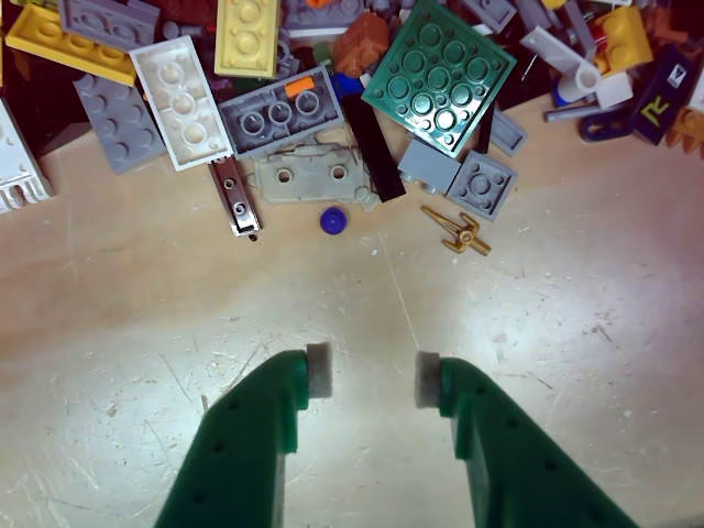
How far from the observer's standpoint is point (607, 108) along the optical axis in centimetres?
11.4

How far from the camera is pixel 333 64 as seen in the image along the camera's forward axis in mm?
101

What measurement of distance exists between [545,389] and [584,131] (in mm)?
81

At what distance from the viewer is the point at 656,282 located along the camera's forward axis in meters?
0.12

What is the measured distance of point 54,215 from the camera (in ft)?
0.36

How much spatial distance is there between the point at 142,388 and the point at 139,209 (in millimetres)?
53

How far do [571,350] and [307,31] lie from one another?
0.400ft

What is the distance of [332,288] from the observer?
4.51 inches

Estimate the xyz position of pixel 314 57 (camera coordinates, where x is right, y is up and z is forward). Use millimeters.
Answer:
(-9, 56, 101)

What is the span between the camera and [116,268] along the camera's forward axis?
0.363 feet

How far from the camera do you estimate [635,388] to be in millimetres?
124

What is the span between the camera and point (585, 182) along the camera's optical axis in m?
0.12

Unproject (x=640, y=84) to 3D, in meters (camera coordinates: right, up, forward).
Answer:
(0.087, 0.056, 0.113)

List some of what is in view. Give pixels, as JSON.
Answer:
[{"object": "small blue stud", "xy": [333, 219]}]

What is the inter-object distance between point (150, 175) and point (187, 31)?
0.04m
